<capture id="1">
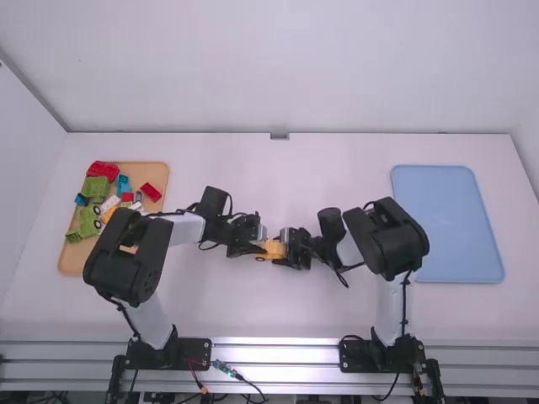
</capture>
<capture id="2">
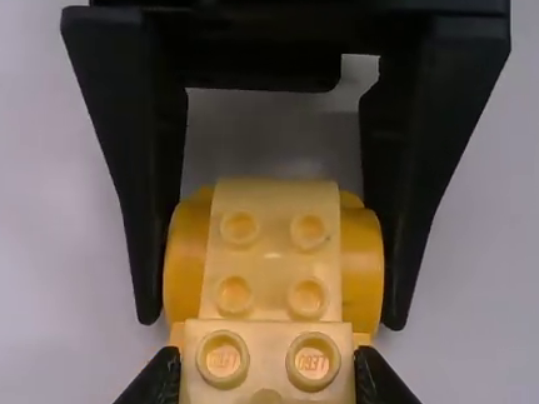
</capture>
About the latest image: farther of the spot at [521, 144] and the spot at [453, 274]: The spot at [521, 144]
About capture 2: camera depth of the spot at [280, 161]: 17.5cm
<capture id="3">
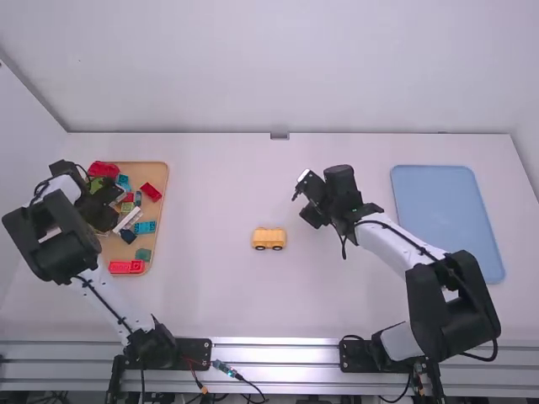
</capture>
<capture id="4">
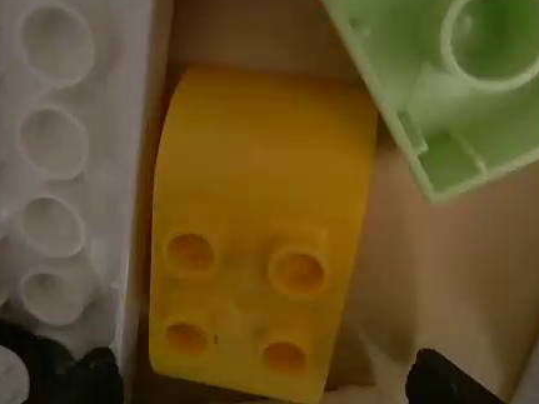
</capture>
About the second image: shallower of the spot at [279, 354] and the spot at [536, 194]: The spot at [279, 354]
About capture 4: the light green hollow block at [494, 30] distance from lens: 6.5cm
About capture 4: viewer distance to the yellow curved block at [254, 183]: 7.1cm
